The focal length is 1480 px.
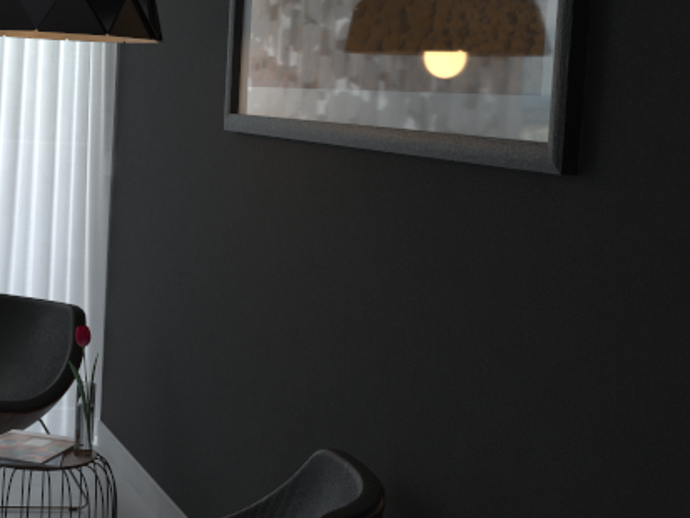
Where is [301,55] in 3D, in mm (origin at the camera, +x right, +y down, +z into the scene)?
(-111, -515, 3746)

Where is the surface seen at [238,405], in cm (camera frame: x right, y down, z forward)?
(-30, 41, 420)

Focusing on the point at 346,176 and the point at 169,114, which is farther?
the point at 169,114

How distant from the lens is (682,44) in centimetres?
223

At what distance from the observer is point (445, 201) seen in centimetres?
296

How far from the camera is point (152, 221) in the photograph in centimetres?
518

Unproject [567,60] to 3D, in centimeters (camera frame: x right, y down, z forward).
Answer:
(36, -32, 247)

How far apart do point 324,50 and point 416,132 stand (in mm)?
655

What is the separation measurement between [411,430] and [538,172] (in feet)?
2.35

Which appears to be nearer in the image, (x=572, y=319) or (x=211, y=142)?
(x=572, y=319)

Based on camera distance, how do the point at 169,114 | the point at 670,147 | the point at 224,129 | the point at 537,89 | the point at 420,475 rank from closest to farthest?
1. the point at 670,147
2. the point at 537,89
3. the point at 420,475
4. the point at 224,129
5. the point at 169,114

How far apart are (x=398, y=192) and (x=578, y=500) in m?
0.92

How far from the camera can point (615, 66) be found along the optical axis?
2.40 meters

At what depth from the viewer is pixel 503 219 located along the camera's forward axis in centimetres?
273

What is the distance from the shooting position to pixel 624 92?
7.79 feet

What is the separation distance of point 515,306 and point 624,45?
54cm

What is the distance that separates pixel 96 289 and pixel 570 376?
3616mm

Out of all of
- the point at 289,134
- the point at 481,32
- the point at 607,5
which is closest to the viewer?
the point at 607,5

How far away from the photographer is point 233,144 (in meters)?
4.30

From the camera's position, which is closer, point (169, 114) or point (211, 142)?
point (211, 142)

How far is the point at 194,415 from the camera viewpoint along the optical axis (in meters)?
4.62

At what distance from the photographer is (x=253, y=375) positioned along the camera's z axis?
4.08 metres

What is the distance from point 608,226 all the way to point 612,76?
0.78 ft
